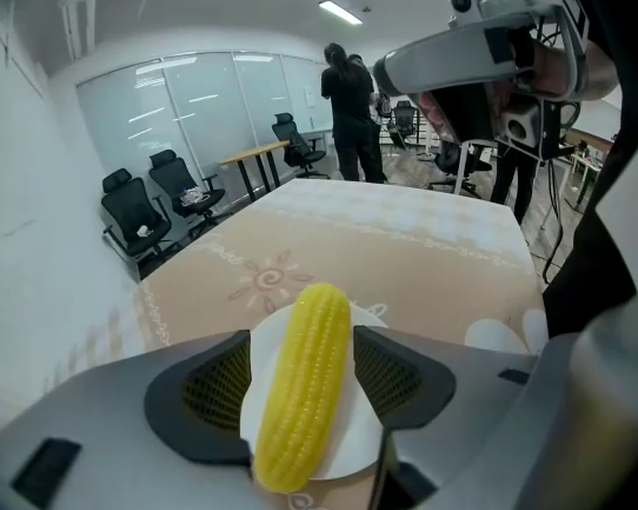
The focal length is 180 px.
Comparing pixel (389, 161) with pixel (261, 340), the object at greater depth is pixel (389, 161).
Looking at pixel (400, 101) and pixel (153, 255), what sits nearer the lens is pixel (153, 255).
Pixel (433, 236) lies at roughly 0.25 m from the camera.
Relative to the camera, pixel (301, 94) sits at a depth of 2.91 m.
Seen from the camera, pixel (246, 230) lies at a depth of 0.36 m.
